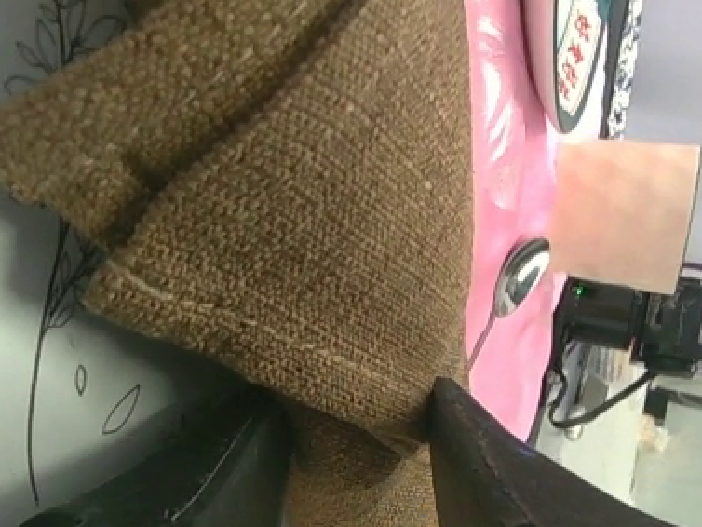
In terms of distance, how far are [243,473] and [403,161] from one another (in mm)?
50

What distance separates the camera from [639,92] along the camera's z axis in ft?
2.66

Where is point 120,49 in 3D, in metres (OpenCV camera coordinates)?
(-0.024, -0.022, 0.077)

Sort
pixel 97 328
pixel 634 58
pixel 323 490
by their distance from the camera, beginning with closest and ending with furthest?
pixel 97 328
pixel 323 490
pixel 634 58

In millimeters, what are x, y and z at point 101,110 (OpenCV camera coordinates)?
(-26, -16, 78)

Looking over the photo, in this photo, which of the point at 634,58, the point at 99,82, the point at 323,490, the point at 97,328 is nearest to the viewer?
the point at 99,82

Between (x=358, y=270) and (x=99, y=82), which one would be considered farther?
(x=358, y=270)

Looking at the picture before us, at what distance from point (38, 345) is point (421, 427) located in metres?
0.07

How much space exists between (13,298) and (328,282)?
42 millimetres

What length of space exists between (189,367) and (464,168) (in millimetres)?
58

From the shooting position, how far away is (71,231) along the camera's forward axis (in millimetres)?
94

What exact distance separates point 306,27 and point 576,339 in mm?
653

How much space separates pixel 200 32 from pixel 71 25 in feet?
0.06

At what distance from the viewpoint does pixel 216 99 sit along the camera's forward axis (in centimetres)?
8.6

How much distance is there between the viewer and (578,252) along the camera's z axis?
42.6 centimetres

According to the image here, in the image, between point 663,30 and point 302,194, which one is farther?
point 663,30

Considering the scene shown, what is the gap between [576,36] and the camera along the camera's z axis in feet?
1.23

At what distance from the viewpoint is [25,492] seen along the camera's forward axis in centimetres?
9.2

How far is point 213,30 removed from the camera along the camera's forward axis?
3.23 inches

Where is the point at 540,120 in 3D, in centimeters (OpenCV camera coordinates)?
(8.6, -6.4, 33.2)

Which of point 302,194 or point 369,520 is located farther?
point 369,520

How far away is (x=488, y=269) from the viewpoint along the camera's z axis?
32.2cm

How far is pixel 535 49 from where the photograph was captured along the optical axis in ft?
0.90
